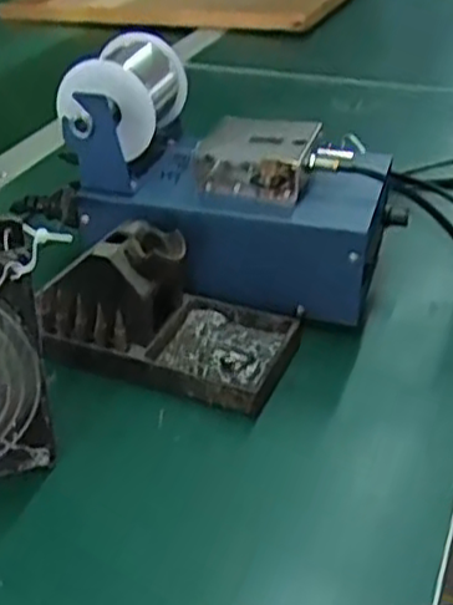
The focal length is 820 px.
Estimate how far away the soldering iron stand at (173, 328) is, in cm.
47.3
